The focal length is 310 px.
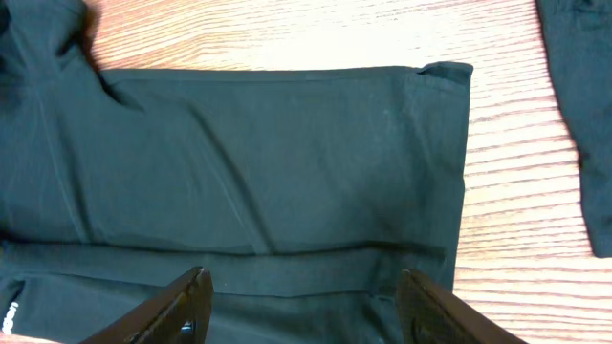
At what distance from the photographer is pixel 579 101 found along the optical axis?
22.2 cm

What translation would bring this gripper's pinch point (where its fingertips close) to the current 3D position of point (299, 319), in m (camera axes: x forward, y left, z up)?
(0.178, 0.003, -0.097)

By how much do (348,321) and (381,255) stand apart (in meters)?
0.064

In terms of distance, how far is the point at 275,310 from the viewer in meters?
0.278

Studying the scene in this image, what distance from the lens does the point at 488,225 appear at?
0.785ft

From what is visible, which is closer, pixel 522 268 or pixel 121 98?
pixel 522 268

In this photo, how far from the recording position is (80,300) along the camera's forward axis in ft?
1.064

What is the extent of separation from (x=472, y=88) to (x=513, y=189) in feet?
0.275

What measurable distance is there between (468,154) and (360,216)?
97 millimetres

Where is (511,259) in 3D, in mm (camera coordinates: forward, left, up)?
(236, -159, -68)

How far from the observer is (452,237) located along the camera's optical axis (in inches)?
9.62

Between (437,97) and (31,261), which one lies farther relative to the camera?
(31,261)

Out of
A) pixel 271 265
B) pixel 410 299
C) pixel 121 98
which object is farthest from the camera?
pixel 121 98

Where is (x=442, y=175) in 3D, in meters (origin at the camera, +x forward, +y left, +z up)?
(0.246, -0.110, -0.004)

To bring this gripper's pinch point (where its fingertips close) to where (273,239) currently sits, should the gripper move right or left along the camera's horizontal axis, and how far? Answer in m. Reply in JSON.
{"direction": "left", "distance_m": 0.027}

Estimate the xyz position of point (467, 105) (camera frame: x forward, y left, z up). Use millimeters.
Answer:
(242, -128, 51)

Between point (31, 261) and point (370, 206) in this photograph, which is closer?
point (370, 206)

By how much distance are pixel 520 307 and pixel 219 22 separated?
348mm

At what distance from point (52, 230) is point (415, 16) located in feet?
1.374

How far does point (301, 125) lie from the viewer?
27.1 centimetres

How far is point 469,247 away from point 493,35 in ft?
0.544

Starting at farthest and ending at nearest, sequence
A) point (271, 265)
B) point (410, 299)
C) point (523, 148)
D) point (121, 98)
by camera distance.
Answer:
point (121, 98)
point (271, 265)
point (523, 148)
point (410, 299)

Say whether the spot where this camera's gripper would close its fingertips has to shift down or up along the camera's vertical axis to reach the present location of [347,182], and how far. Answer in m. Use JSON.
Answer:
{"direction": "up", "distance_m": 0.024}

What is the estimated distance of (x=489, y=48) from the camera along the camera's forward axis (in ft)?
0.780

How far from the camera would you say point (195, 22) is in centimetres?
29.3

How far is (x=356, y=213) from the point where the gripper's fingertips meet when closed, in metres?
0.172

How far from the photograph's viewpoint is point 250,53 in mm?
281
